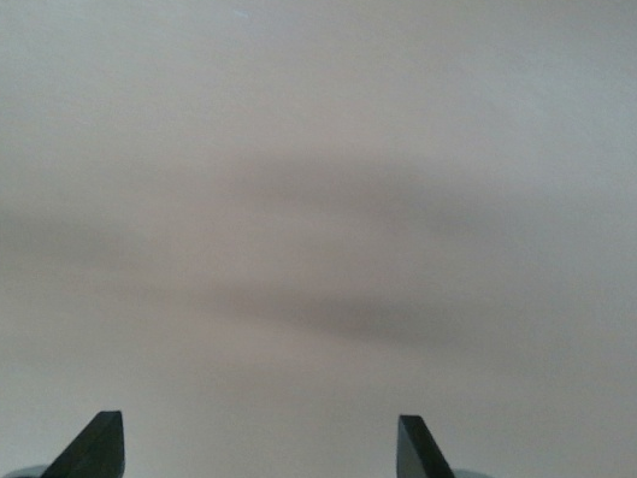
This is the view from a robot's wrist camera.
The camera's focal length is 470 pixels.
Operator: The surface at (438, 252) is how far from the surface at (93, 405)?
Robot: 30.5 cm
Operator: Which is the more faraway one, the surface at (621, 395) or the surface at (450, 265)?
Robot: The surface at (621, 395)
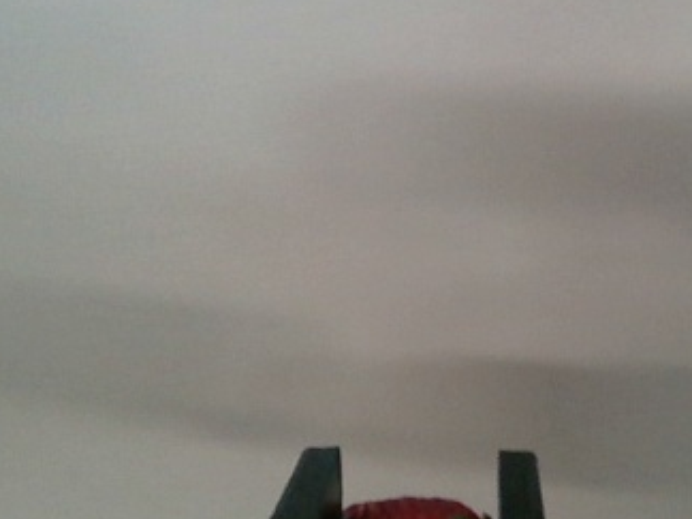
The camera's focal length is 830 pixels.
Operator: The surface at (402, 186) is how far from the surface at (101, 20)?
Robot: 9.0 cm
